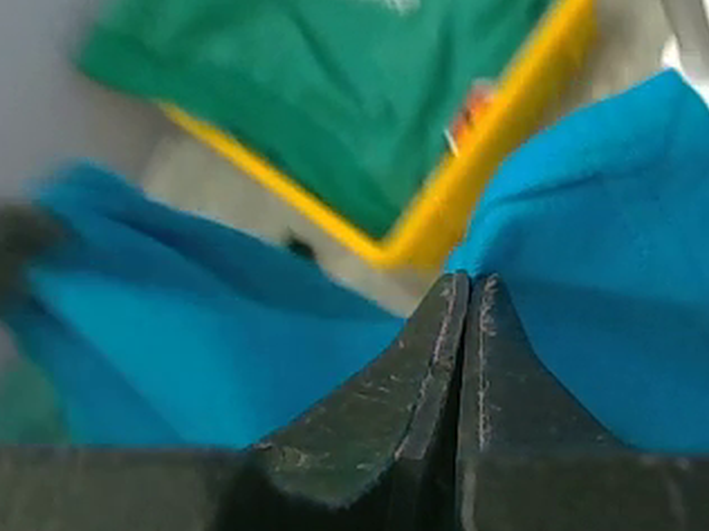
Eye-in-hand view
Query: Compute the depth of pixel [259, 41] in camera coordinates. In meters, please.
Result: 0.715
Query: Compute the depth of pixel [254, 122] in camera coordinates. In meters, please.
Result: 0.688
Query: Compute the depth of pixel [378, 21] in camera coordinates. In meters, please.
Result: 0.663
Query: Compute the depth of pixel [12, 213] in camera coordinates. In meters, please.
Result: 0.237
